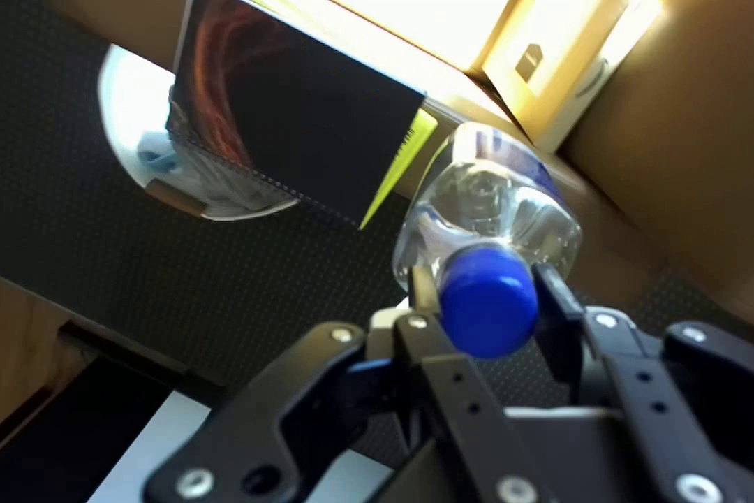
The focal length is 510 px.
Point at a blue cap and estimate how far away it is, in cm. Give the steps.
Pixel: (489, 315)
Endpoints: (484, 245), (493, 358)
Apparent size = √((493 − 484)² + (358 − 245)²) = 113 px
Physical size ≈ 3.8 cm
Distance = focal length × physical size / apparent size = 510 × 3.8 / 113 = 17.2 cm
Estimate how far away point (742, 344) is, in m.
0.12
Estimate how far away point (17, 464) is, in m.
1.22
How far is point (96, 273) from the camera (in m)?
1.50
